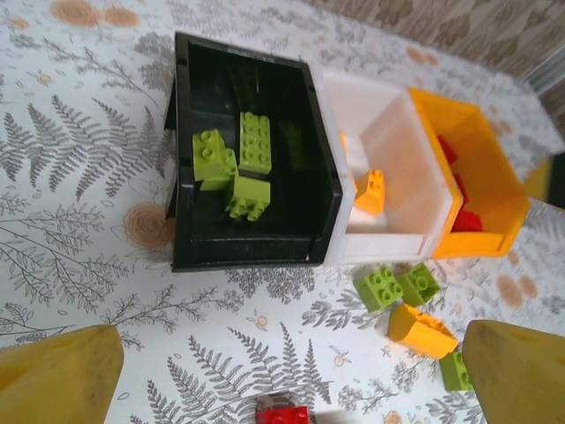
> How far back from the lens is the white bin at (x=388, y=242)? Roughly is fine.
about 0.31 m
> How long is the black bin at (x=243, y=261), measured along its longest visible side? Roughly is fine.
about 0.18 m
